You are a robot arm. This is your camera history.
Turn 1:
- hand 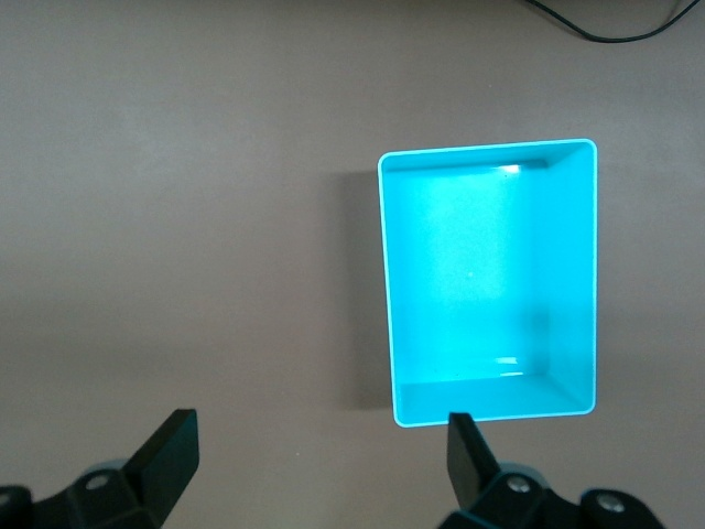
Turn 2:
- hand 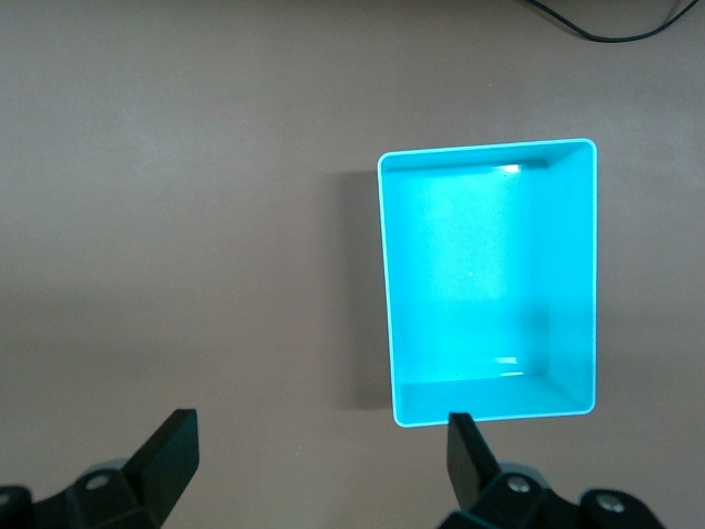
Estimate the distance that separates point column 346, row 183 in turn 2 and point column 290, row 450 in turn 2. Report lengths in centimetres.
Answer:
approx 39.3 centimeters
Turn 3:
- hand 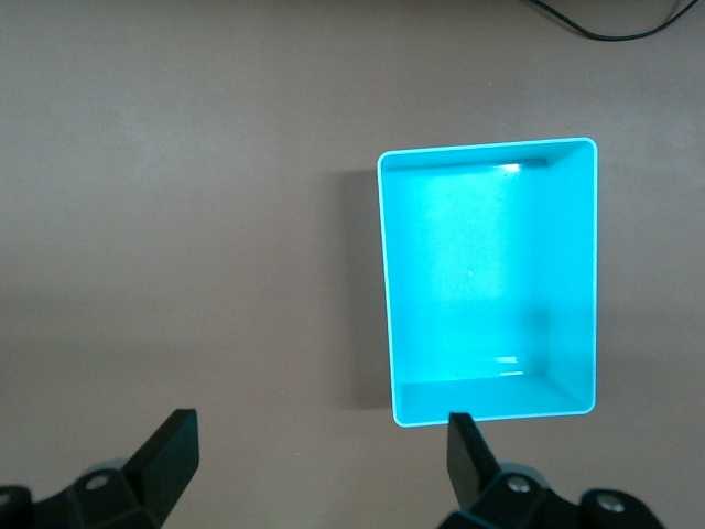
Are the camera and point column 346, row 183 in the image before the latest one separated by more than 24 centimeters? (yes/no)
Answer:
Yes.
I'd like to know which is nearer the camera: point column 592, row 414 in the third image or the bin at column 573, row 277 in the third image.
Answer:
The bin at column 573, row 277 in the third image is the nearer one.
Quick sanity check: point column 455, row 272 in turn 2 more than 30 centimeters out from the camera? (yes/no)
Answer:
Yes.
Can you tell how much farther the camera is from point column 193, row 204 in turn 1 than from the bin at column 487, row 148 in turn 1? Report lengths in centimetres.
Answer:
Roughly 10.5 centimeters.
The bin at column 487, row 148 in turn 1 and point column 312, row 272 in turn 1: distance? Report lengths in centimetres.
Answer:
Looks like 27.4 centimeters.
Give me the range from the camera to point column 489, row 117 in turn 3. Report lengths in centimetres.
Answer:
It's roughly 55.6 centimeters from the lens.
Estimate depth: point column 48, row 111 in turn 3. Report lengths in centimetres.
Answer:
Point column 48, row 111 in turn 3 sits about 55.6 centimeters away.
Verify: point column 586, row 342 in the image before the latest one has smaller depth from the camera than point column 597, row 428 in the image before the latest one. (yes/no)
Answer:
Yes.
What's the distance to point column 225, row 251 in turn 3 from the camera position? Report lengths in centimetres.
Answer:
Looks like 58.1 centimeters.
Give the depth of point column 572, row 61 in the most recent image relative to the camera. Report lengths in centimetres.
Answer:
Somewhere near 54.7 centimeters.
